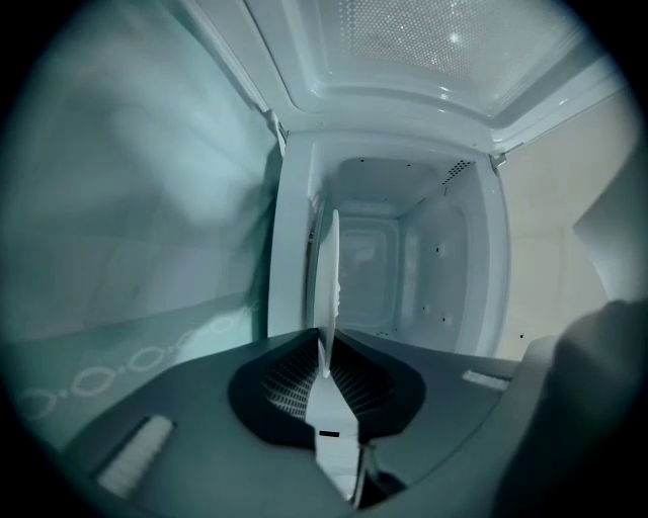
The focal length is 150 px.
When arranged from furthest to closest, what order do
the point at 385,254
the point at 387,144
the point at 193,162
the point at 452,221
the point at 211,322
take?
1. the point at 385,254
2. the point at 452,221
3. the point at 387,144
4. the point at 211,322
5. the point at 193,162

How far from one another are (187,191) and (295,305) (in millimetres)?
108

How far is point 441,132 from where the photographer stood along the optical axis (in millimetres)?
88

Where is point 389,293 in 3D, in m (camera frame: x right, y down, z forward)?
(0.141, 0.083, 0.307)

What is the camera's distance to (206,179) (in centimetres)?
8.0

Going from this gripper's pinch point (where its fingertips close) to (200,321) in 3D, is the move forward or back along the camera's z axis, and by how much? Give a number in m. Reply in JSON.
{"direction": "back", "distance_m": 0.026}

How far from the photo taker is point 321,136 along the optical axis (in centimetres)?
11.8

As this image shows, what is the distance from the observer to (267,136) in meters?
0.125

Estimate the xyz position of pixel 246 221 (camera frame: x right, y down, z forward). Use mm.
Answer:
(-71, -32, 129)

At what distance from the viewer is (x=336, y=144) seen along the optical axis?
12.4 centimetres

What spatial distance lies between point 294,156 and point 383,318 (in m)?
0.330

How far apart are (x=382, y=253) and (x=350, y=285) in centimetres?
9.5

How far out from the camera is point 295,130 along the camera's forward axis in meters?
0.116

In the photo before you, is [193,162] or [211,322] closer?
[193,162]

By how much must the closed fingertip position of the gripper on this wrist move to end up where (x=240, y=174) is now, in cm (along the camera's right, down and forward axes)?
(-8.0, -12.3, 0.3)

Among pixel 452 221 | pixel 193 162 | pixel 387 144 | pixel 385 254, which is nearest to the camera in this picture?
pixel 193 162

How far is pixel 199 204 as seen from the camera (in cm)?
7.9

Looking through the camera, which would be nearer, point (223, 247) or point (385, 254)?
point (223, 247)

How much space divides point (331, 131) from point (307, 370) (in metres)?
0.191

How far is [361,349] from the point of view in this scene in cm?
6.8

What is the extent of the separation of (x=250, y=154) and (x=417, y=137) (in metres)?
0.152

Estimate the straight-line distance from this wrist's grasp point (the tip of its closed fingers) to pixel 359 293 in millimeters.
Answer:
214

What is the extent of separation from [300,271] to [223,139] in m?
0.119

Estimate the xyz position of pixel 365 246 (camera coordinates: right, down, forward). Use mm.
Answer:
(86, -19, 313)

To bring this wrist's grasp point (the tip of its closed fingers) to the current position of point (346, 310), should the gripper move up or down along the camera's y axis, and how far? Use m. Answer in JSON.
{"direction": "down", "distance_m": 0.063}

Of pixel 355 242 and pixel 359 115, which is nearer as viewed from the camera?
pixel 359 115

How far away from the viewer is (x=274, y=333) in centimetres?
11.8
